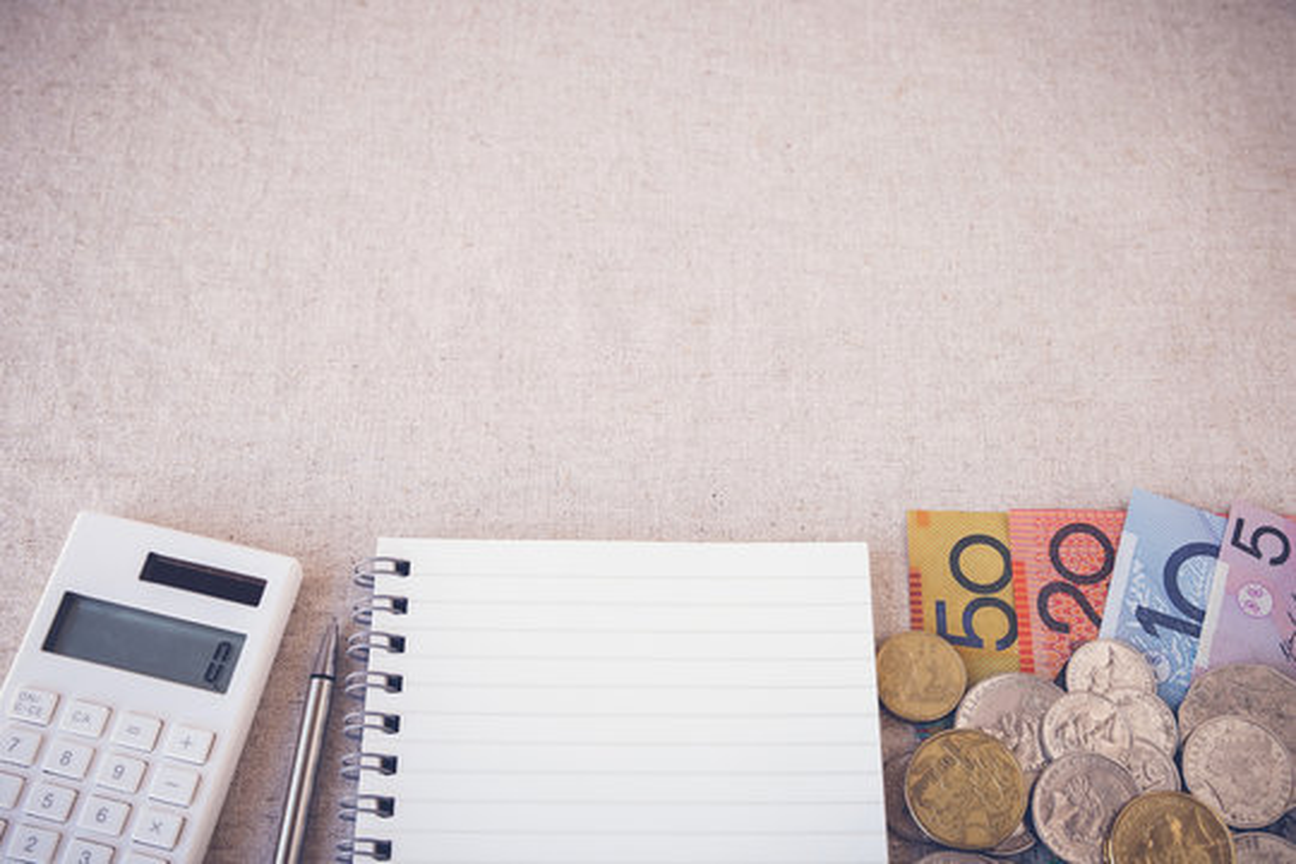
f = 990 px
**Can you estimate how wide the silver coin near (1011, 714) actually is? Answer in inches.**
0.9 inches

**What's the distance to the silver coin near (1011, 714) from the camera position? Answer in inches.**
8.4 inches

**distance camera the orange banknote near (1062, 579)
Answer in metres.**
0.226 metres

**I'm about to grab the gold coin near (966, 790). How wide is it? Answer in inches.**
1.0 inches

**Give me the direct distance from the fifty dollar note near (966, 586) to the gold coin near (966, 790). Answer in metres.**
0.044 metres

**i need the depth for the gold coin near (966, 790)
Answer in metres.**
0.206 metres

